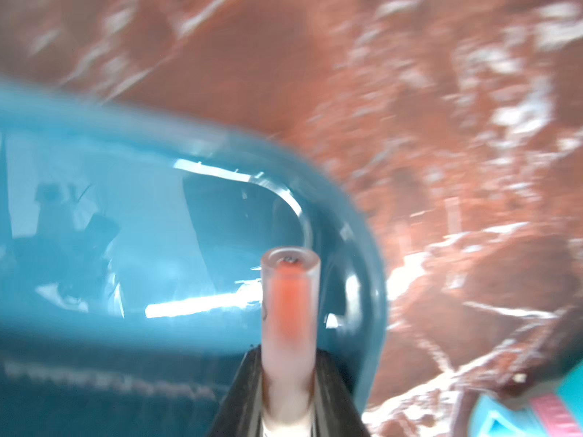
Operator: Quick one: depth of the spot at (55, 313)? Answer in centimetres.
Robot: 13.6 cm
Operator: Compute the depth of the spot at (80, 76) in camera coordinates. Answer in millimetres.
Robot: 107 mm
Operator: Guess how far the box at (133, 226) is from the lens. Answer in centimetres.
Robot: 12.5 cm
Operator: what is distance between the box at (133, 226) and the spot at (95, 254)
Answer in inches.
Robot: 1.1 in
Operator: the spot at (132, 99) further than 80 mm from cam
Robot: yes
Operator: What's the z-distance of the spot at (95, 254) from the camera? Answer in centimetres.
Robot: 12.8 cm
